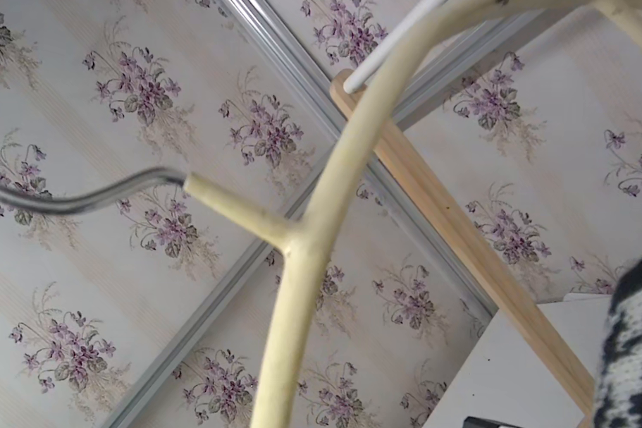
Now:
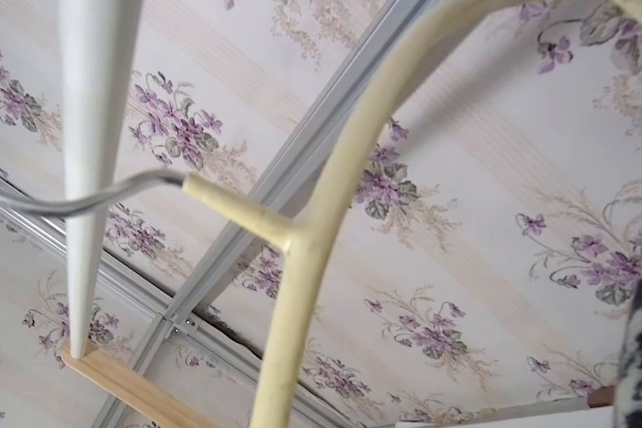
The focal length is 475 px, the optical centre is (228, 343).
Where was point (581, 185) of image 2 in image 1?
out of view
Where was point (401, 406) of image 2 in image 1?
[580, 275]
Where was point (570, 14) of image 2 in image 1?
out of view
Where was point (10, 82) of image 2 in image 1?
out of view
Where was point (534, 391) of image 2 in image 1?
out of view
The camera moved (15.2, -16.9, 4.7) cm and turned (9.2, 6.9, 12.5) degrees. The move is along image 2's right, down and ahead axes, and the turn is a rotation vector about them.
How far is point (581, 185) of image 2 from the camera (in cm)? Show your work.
Match in image 1: out of view, so can't triangulate
Estimated depth: about 36.0 cm
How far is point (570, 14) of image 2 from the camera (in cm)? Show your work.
Match in image 1: out of view, so can't triangulate
Estimated depth: about 28.6 cm
